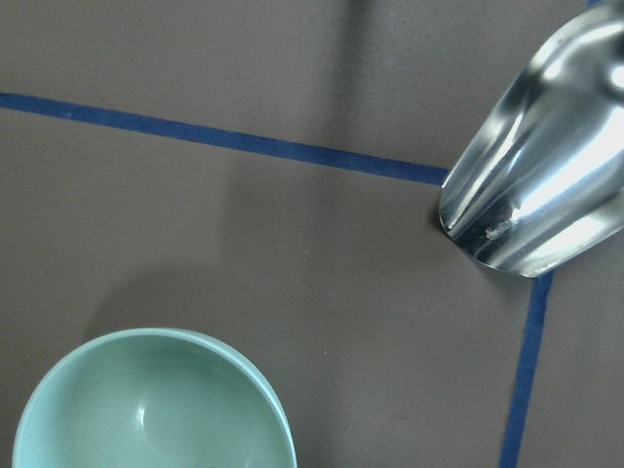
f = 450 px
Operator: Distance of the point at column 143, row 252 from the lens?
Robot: It's about 10.5in away.
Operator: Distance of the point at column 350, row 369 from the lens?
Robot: It's about 10.2in away.
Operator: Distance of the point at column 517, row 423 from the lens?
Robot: It's about 10.0in away.
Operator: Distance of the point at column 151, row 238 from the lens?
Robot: It's about 10.5in away.
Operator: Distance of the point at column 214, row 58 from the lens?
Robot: It's about 10.4in away.
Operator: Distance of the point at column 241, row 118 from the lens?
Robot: It's about 10.3in away.
